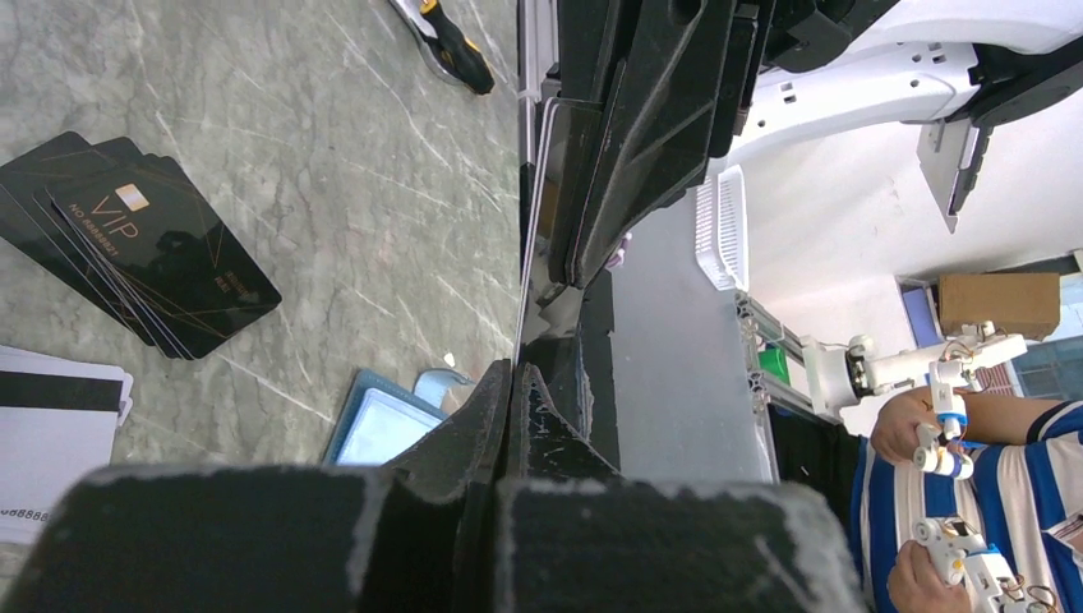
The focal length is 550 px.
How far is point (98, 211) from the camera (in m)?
0.232
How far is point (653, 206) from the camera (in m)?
0.188
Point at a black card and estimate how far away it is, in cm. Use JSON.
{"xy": [137, 210], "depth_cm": 24.4}
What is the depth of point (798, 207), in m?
1.606
